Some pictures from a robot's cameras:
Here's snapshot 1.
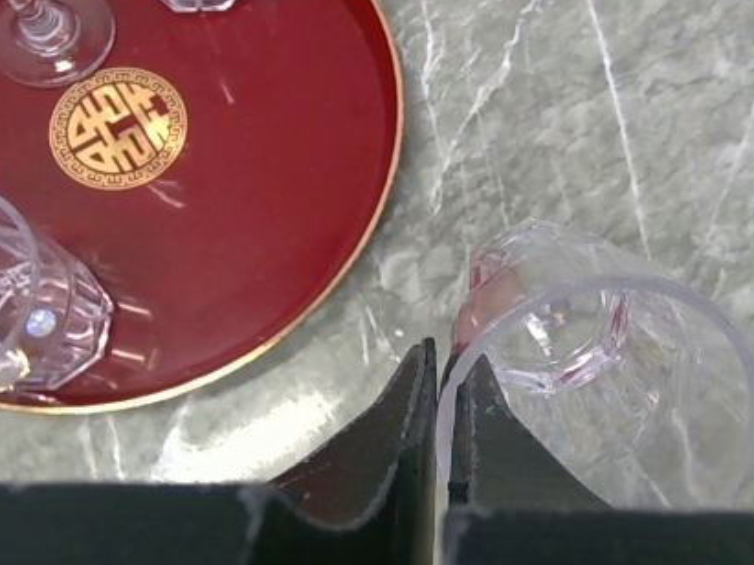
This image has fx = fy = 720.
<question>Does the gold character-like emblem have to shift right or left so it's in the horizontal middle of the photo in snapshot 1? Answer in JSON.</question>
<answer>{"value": "right"}</answer>
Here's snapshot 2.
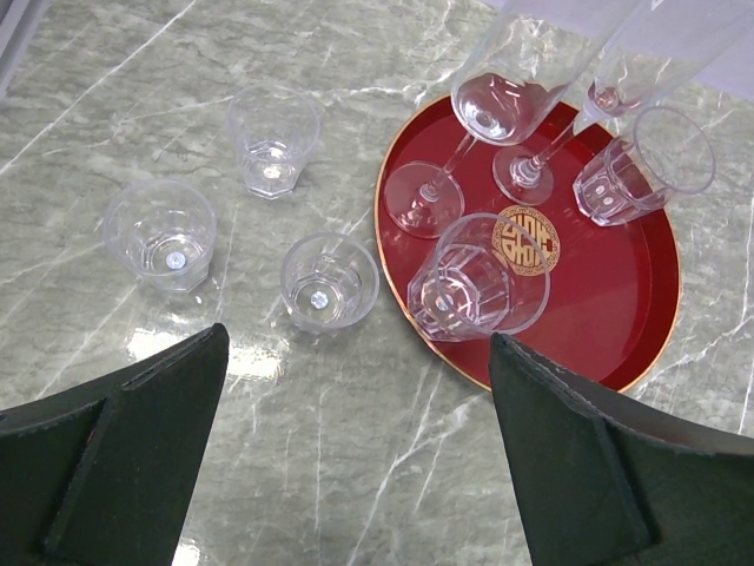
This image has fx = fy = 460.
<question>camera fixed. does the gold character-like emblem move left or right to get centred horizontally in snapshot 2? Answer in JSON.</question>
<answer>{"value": "left"}</answer>
